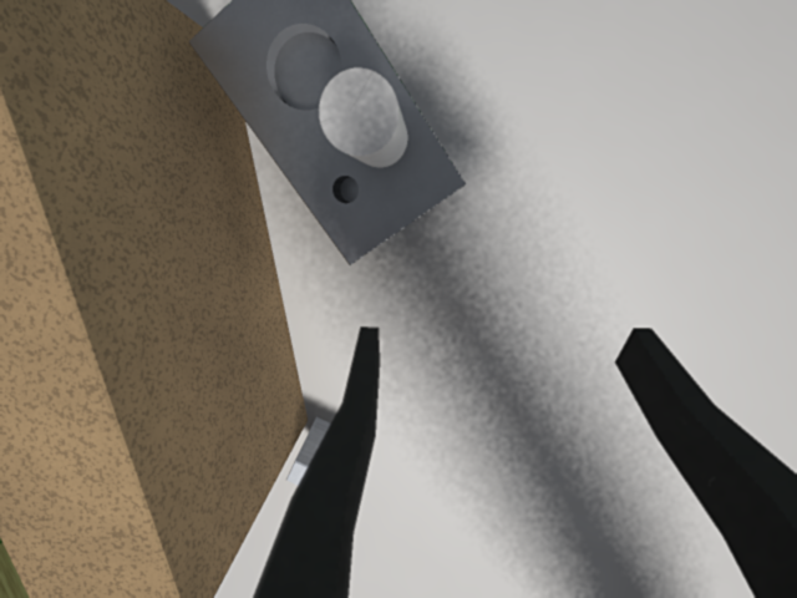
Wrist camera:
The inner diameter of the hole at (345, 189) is 13 millimeters.
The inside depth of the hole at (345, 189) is 18 millimeters.
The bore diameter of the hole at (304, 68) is 34 millimeters.
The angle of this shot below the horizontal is 74°.
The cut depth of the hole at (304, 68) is 9 millimeters.
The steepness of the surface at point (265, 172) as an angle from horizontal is 0°.
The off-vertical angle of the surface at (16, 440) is 90°.
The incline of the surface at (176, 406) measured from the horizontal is 90°.
